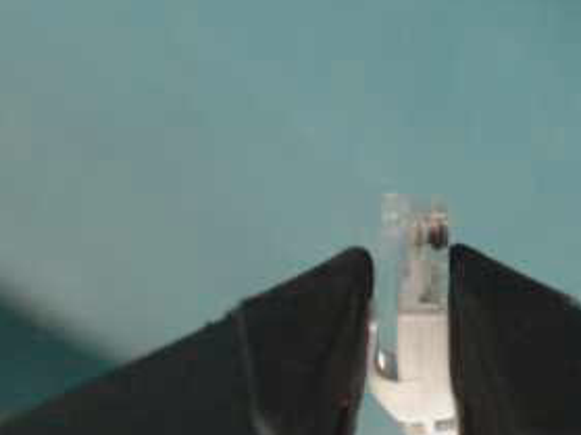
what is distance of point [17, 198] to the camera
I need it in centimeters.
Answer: 26.8 cm
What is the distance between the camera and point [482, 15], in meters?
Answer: 0.239 m
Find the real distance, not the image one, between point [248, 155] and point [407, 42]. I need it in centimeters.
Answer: 3.6 cm
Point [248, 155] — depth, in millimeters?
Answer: 254 mm
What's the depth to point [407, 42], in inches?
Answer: 9.6 in
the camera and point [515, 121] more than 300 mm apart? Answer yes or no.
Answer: no
